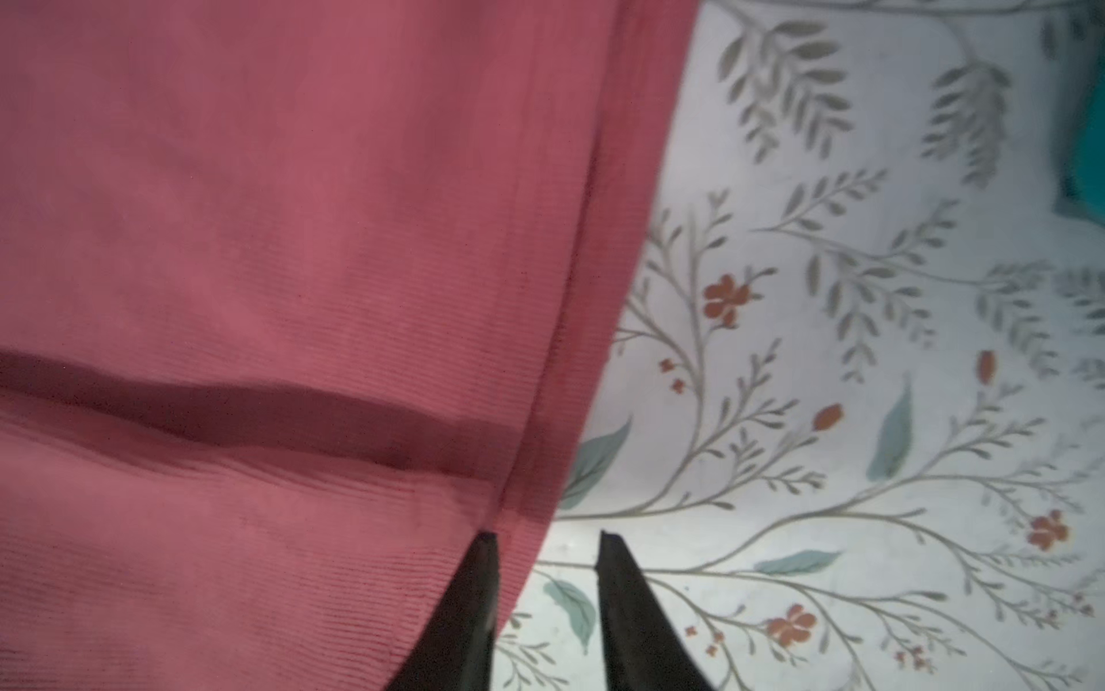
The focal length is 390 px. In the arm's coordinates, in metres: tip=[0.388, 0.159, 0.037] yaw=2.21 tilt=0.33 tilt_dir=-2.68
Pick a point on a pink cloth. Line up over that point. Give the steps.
Pink cloth: at (324, 205)
Going straight down, the gripper lands at: (541, 514)
Gap right in the picture ≈ -0.051 m
Gap up in the picture ≈ 0.079 m
Picture right, in the arm's axes = (cos(yaw), sin(yaw)) = (cos(2.21), sin(2.21)) = (-0.597, 0.803)
Picture up, in the arm's axes = (-sin(yaw), cos(yaw)) = (-0.803, -0.597)
Move = gap right · picture right + gap up · picture up = -0.051 · (-0.597, 0.803) + 0.079 · (-0.803, -0.597) = (-0.033, -0.088) m
New position = tip + move = (0.388, 0.159) + (-0.033, -0.088) = (0.355, 0.071) m
Distance to move = √((-0.033)² + (-0.088)²) = 0.094 m
Lined up before the move (within 0.02 m)? 0.094 ≥ 0.02, so no
